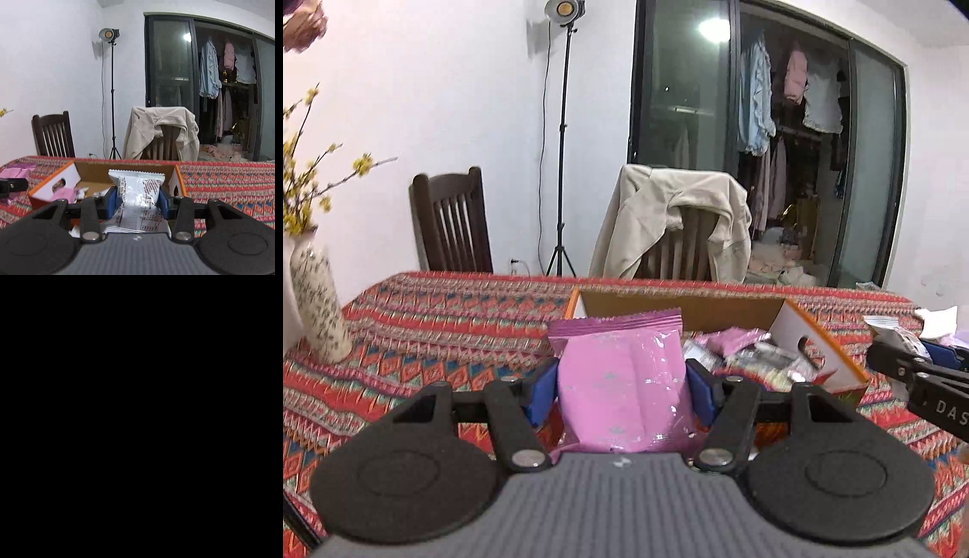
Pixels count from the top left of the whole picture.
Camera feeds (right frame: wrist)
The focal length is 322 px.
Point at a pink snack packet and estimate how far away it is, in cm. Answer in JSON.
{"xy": [621, 382], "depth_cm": 12.9}
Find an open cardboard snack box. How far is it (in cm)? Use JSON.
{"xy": [819, 343], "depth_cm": 35.8}
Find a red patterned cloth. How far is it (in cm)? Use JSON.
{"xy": [432, 326], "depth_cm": 44.7}
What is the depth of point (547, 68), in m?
1.431
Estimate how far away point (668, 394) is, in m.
0.125
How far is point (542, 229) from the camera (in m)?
1.772
